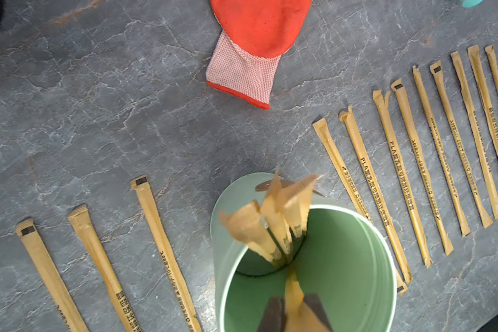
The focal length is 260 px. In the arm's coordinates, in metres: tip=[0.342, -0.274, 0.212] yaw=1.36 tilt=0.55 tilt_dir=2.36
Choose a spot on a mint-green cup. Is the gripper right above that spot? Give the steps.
Mint-green cup: pixel (364, 305)
Where the gripper would land: (230, 209)
Error right in the image ≈ 0.077 m
Error up in the image ≈ -0.043 m
Image right, in the arm's axes = (cos(yaw), sin(yaw)) = (cos(1.36), sin(1.36)) = (0.209, 0.978)
Image up, in the arm's axes = (-sin(yaw), cos(yaw)) = (-0.978, 0.209)
Move = error right * image right + error up * image up = 0.077 * (0.209, 0.978) + (-0.043) * (-0.978, 0.209) = (0.058, 0.066) m
Target = tip + move = (0.342, -0.274) + (0.058, 0.066) = (0.400, -0.208) m
Length of the move = sqrt(0.058^2 + 0.066^2) = 0.088 m
Lined up (within 0.02 m)? 0.088 >= 0.02, so no
